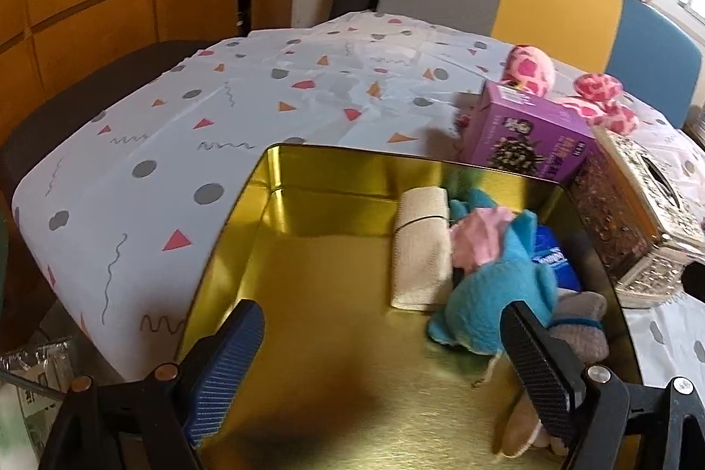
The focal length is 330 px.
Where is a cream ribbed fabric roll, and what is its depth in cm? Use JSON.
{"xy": [421, 237], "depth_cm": 24.4}
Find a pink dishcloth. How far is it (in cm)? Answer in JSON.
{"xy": [476, 237], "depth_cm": 23.7}
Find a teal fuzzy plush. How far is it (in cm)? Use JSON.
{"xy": [470, 317], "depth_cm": 18.9}
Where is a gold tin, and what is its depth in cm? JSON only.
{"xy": [358, 427], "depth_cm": 16.9}
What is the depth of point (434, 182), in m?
0.296
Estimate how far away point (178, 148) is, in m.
0.333
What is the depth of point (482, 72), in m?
0.601
